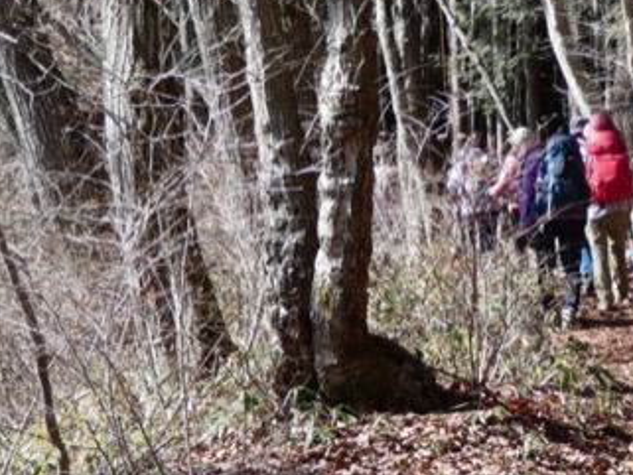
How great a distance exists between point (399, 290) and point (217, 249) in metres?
1.93

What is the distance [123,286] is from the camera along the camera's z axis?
519cm

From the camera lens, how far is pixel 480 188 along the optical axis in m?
11.2

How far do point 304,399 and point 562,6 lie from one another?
797 centimetres

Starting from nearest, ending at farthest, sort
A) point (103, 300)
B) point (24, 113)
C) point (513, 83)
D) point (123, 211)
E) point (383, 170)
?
point (103, 300) → point (123, 211) → point (24, 113) → point (383, 170) → point (513, 83)

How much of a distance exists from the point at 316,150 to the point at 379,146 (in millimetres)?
3635

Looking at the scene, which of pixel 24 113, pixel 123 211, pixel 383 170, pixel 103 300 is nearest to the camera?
pixel 103 300

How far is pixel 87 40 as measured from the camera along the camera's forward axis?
10526mm

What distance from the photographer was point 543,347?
8.73 m

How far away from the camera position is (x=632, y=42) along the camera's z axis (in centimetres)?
1431

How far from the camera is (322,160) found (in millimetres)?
7007

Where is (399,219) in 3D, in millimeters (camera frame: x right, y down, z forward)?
(647, -139, 10295)

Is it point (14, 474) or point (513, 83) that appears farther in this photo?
point (513, 83)

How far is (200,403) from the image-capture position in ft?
22.1

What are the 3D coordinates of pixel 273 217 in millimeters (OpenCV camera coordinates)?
(-226, -108, 7179)

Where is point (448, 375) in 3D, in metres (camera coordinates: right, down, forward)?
(0.77, 0.81, 7.71)

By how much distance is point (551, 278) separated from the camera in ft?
39.4

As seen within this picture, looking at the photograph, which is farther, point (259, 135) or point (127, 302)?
point (259, 135)

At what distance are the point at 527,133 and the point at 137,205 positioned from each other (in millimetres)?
8832

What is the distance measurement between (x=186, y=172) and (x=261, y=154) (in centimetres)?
117

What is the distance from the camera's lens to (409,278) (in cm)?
934

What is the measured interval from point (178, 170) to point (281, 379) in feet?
4.41

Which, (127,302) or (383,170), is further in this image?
(383,170)
